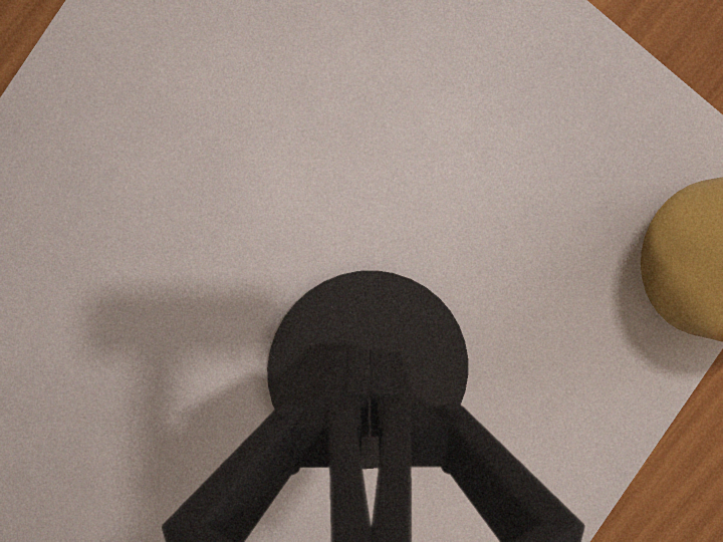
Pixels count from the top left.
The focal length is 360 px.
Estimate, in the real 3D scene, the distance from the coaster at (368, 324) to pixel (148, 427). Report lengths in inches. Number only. 4.6
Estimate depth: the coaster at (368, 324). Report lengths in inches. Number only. 6.9
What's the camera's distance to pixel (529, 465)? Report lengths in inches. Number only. 7.5
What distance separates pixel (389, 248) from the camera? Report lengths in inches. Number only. 7.0
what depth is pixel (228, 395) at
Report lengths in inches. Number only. 6.9
